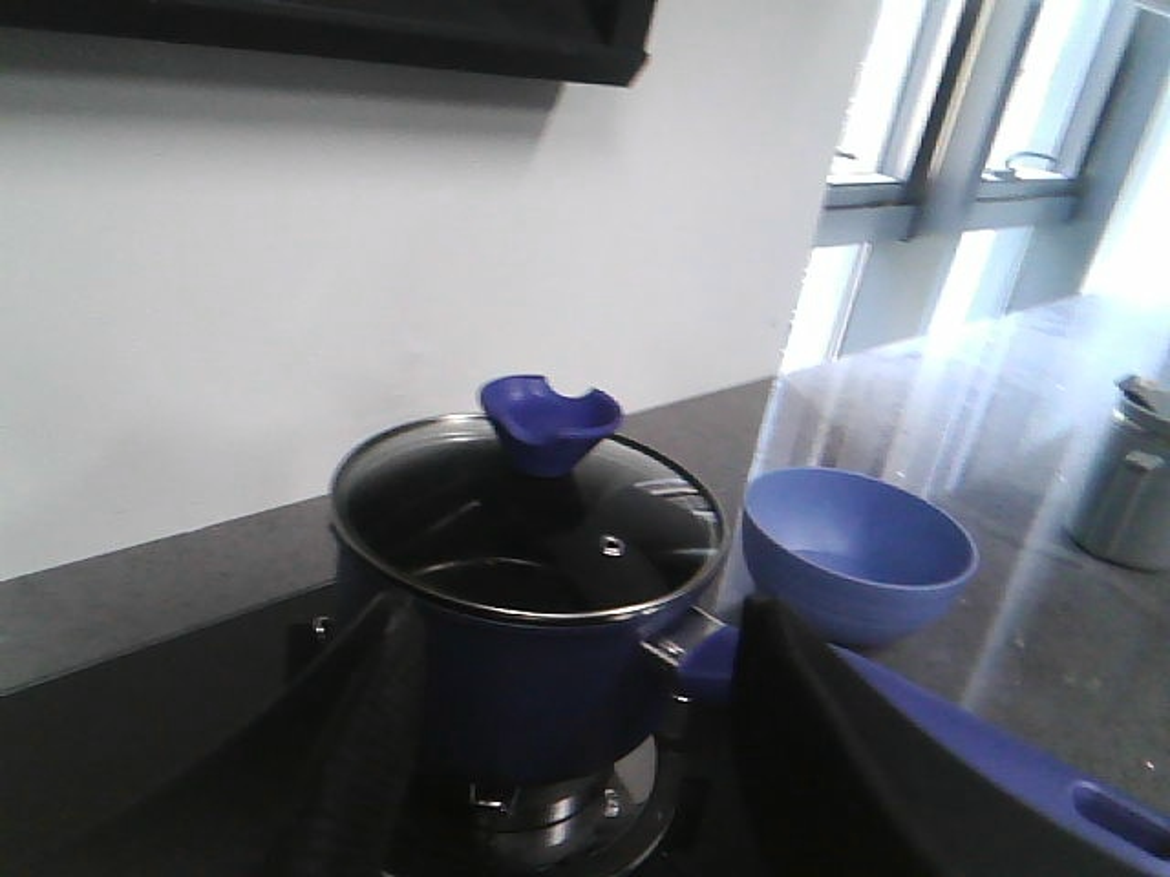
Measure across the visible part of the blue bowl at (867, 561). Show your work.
Actual size: about 14.7 cm
Opposite edges: (745, 505), (950, 607)
Apparent size = sqrt((950 - 745)^2 + (607 - 505)^2) = 229 px
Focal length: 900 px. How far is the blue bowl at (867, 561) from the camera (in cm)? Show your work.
Depth = focal length * actual size / apparent size = 900 * 14.7 / 229 = 57.8 cm
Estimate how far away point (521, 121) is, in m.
0.62
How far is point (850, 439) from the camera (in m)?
0.87
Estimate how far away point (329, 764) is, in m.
0.07
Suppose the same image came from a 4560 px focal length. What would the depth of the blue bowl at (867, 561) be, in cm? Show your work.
Depth = focal length * actual size / apparent size = 4560 * 14.7 / 229 = 292.7 cm
